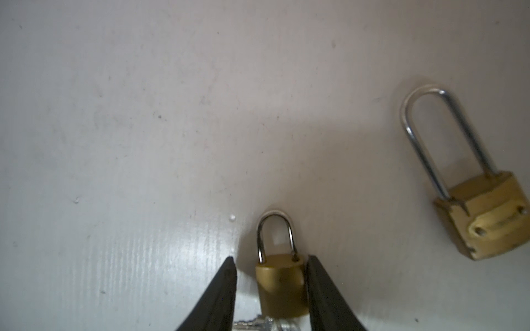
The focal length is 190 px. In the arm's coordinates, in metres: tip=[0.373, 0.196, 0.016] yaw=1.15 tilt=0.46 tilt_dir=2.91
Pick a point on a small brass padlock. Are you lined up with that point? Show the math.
Small brass padlock: at (279, 286)
Where the gripper would land: (269, 266)
Gap right in the picture ≈ 0.005 m
Gap up in the picture ≈ -0.004 m
Picture right, in the arm's axes = (cos(yaw), sin(yaw)) = (cos(1.15), sin(1.15)) = (0.408, 0.913)
Picture up, in the arm's axes = (-sin(yaw), cos(yaw)) = (-0.913, 0.408)
Move = gap right × picture right + gap up × picture up = 0.005 × (0.408, 0.913) + (-0.004) × (-0.913, 0.408) = (0.006, 0.003) m
Target = tip + move = (0.373, 0.196) + (0.006, 0.003) = (0.379, 0.199) m
Length of the move = √(0.006² + 0.003²) = 0.007 m
Lined up (within 0.02 m)? 0.007 < 0.02, so yes
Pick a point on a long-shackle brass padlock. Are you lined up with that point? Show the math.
Long-shackle brass padlock: at (484, 218)
Where the gripper would land: (269, 266)
Gap right in the picture ≈ 0.092 m
Gap up in the picture ≈ 0.028 m
Picture right, in the arm's axes = (cos(yaw), sin(yaw)) = (cos(1.15), sin(1.15)) = (0.408, 0.913)
Picture up, in the arm's axes = (-sin(yaw), cos(yaw)) = (-0.913, 0.408)
Move = gap right × picture right + gap up × picture up = 0.092 × (0.408, 0.913) + 0.028 × (-0.913, 0.408) = (0.012, 0.095) m
Target = tip + move = (0.373, 0.196) + (0.012, 0.095) = (0.385, 0.291) m
Length of the move = √(0.012² + 0.095²) = 0.096 m
Lined up (within 0.02 m)? 0.096 ≥ 0.02, so no
